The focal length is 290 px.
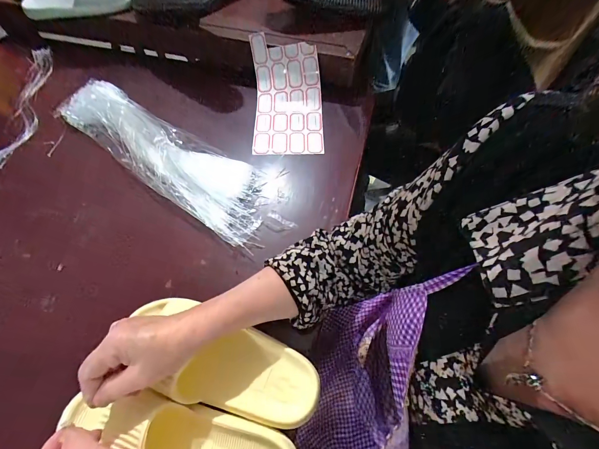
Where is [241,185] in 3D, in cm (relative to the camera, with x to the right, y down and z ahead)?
(-9.8, -6.6, 49.7)

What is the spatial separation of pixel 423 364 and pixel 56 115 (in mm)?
766

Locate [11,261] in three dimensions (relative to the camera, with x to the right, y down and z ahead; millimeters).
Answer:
(-479, 62, 487)

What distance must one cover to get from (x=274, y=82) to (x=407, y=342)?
55.3 cm

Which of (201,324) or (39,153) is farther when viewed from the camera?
(39,153)

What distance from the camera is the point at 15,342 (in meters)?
0.440

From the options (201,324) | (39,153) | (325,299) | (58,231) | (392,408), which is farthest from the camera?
(39,153)

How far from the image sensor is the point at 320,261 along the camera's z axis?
360mm

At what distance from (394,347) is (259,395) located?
0.167 meters

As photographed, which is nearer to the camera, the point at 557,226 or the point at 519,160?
the point at 557,226

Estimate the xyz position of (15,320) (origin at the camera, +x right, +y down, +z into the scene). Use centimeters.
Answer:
(-43.7, 14.8, 45.1)

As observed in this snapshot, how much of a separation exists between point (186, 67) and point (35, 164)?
1.230ft

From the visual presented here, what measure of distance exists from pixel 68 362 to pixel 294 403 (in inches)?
14.12

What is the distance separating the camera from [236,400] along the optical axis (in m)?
0.341

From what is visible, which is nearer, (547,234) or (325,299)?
(547,234)

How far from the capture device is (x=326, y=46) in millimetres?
574

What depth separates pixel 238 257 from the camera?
45.7 centimetres

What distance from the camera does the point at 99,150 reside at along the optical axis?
563 mm

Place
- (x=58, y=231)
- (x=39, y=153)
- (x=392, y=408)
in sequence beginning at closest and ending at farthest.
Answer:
(x=392, y=408), (x=58, y=231), (x=39, y=153)

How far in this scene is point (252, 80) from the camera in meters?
0.638

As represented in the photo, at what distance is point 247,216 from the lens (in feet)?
1.585

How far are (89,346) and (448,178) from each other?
548 mm

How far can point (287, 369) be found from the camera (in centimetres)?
36.0
